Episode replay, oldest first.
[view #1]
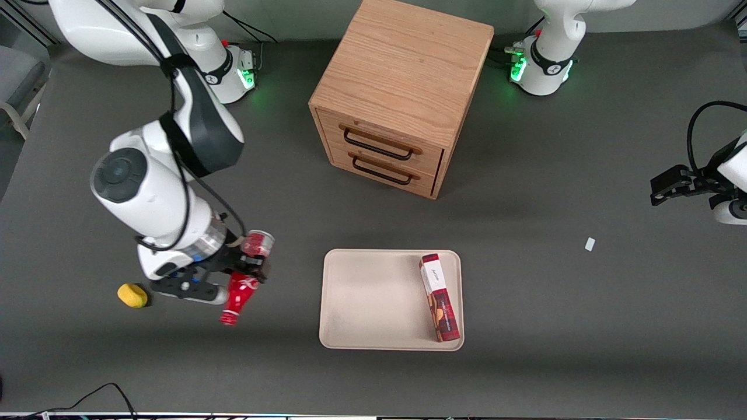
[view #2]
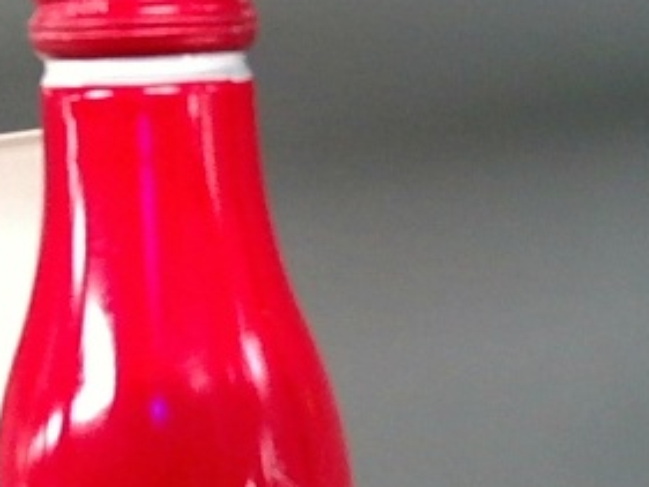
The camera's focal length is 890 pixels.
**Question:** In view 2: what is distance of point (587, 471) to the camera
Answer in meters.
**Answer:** Point (587, 471) sits about 0.451 metres away.

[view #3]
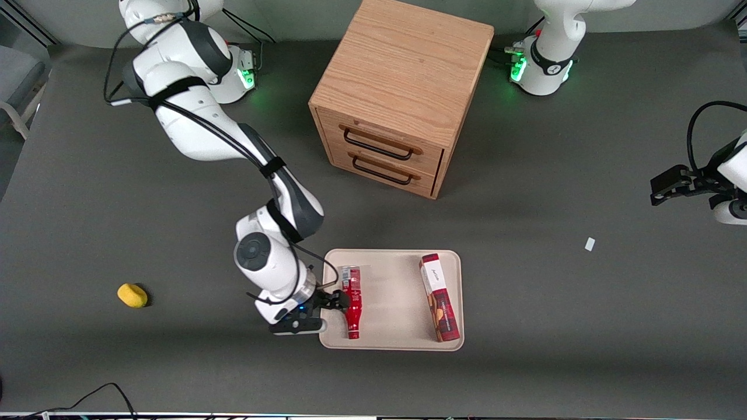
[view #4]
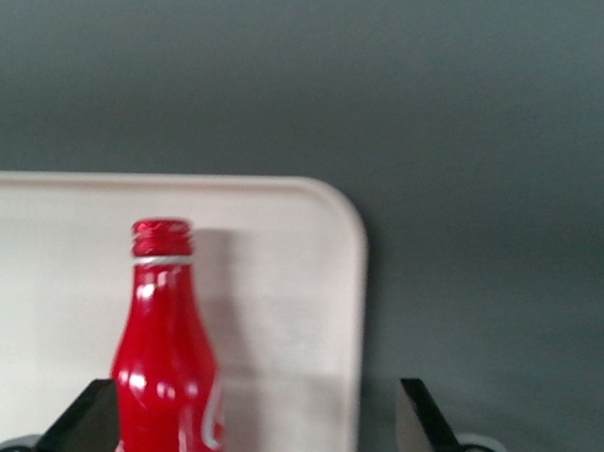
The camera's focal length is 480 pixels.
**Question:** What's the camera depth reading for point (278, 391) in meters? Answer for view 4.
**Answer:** The depth is 0.247 metres.

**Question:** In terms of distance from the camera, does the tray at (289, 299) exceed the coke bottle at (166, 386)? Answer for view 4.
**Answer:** Yes.

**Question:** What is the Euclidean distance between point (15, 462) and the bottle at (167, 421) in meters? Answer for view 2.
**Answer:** Estimated: 0.023 metres.

